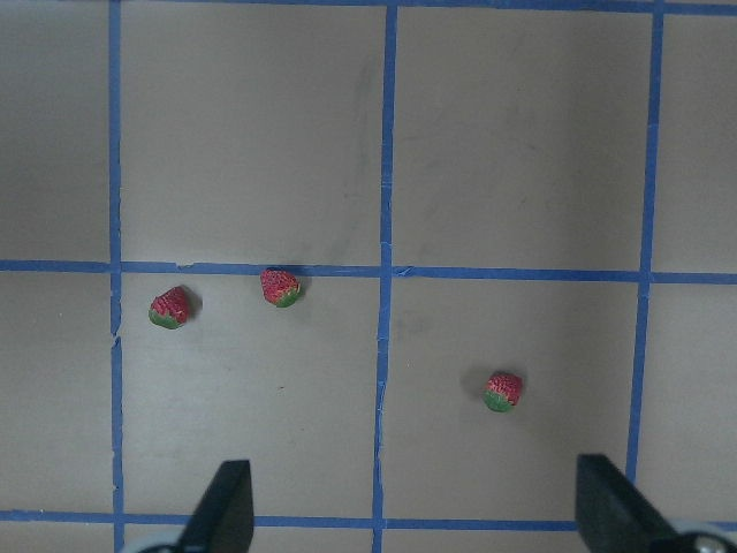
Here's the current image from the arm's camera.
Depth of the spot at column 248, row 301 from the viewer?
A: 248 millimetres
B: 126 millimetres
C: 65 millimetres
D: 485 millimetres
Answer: D: 485 millimetres
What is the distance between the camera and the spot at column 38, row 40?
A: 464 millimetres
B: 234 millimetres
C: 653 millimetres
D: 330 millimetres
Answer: A: 464 millimetres
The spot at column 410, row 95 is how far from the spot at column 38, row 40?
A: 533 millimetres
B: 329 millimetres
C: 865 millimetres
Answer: B: 329 millimetres
